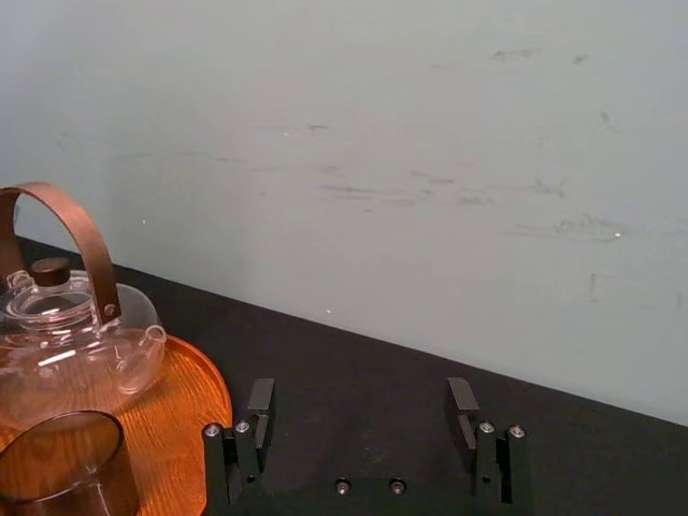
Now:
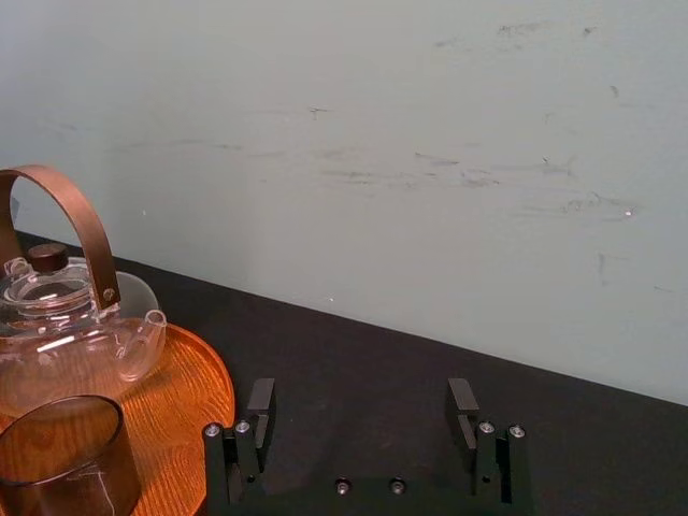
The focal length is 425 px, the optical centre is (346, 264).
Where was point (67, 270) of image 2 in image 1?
[68, 283]
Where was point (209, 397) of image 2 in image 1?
[206, 409]
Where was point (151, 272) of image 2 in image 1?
[151, 280]
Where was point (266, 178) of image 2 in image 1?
[265, 192]
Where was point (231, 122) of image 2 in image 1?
[231, 136]
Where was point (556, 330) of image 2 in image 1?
[547, 346]
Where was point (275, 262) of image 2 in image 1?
[273, 274]
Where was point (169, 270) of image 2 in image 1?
[168, 279]
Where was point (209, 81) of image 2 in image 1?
[210, 95]
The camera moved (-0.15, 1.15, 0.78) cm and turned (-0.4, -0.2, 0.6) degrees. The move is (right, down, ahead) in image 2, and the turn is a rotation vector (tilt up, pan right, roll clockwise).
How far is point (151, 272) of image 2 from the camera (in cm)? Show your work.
Match in image 1: (151, 280)
Lens distortion: small
Without the rotation = (151, 280) rotated by (0.4, 0.2, -0.6) degrees = (153, 279)
Disparity in y = 279 − 272 = 7 px, too small to triangulate
Depth ≈ 59.2 cm
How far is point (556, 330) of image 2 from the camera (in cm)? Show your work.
Match in image 1: (547, 346)
Lens distortion: small
Without the rotation = (547, 346) rotated by (0.4, 0.2, -0.6) degrees = (549, 341)
Disparity in y = 341 − 330 = 11 px
Pixels from centre = 341 − 264 = 77 px
Depth = (focal length × move down − pixels from centre × move ahead) / disparity = (425 × 1.15 − 77 × 0.78) / 11 = (488.75 − 60.06) / 11 = 428.69 / 11 = 39.0 cm
